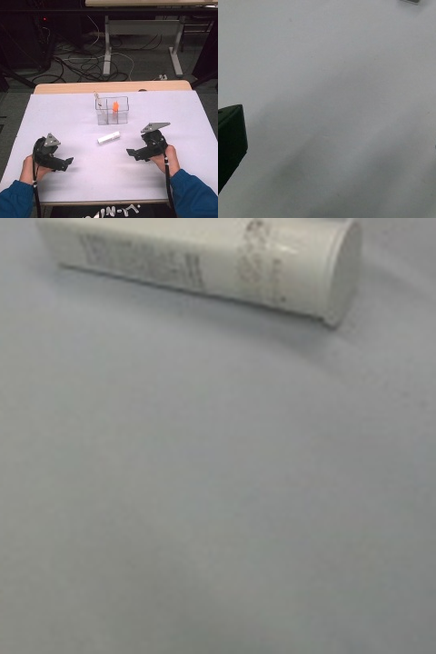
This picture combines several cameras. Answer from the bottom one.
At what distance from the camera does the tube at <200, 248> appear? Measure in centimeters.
18.1 cm
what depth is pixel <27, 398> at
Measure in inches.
7.4 in
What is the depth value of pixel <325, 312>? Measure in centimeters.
17.8 cm
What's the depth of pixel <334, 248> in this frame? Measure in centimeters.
17.0 cm
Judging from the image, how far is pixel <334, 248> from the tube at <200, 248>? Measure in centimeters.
3.5 cm
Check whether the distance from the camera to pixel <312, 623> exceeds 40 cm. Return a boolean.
false
